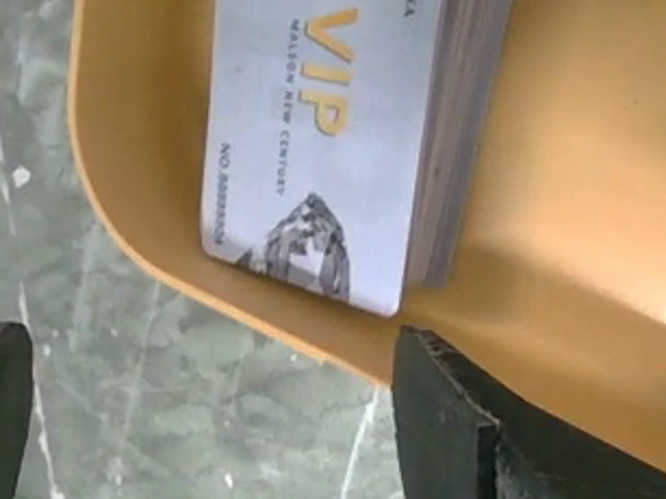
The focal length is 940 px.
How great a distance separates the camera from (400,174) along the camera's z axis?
19.5cm

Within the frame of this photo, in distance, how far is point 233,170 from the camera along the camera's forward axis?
0.218m

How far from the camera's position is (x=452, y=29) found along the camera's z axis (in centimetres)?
18.6

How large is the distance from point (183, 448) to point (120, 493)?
39mm

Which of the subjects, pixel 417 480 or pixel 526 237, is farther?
pixel 526 237

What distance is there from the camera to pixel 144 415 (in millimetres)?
298

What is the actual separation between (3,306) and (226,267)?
5.30 inches

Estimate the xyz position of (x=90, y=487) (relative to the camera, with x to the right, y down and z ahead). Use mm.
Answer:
(-85, 82, 322)

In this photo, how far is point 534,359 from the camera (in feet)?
0.714

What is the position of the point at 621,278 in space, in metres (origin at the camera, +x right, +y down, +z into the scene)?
(0.061, 0.006, 0.206)

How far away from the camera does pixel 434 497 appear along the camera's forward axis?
0.118m

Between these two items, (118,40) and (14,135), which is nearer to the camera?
(118,40)

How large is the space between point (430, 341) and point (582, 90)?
0.300 ft

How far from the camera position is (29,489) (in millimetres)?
342

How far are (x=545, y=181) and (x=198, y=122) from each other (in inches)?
3.53

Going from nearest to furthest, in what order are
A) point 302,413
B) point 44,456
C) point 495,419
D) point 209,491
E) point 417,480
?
1. point 495,419
2. point 417,480
3. point 302,413
4. point 209,491
5. point 44,456

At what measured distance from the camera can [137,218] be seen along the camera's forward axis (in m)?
0.229

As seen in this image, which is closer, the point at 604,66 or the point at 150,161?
the point at 604,66

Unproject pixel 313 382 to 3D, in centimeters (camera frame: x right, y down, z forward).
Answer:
(-0.6, 3.6, 25.8)

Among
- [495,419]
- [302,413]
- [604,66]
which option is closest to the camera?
[495,419]

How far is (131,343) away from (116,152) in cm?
8.5

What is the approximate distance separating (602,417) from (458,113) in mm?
70

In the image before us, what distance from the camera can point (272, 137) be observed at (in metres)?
0.210
